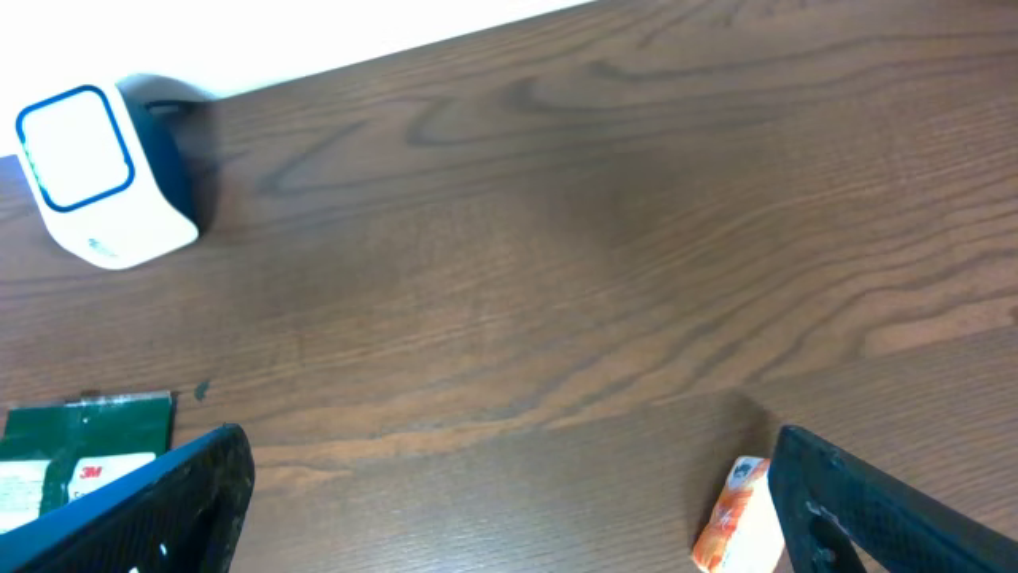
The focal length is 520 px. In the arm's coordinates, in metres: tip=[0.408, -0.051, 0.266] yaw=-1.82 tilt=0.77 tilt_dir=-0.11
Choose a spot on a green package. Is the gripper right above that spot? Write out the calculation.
Green package: pixel (75, 444)
Spot straight below the gripper: (557, 466)
Error right in the image ≈ -0.362 m
Error up in the image ≈ 0.011 m
Image right, in the arm's axes = (cos(yaw), sin(yaw)) = (cos(-1.82), sin(-1.82)) = (-0.247, -0.969)
Image up, in the arm's axes = (-sin(yaw), cos(yaw)) = (0.969, -0.247)
Move = error right × image right + error up × image up = -0.362 × (-0.247, -0.969) + 0.011 × (0.969, -0.247) = (0.100, 0.348) m
New position = tip + move = (0.408, -0.051) + (0.100, 0.348) = (0.508, 0.297) m
Length of the move = √(0.100² + 0.348²) = 0.362 m
Lined up (within 0.02 m)? 0.362 ≥ 0.02, so no
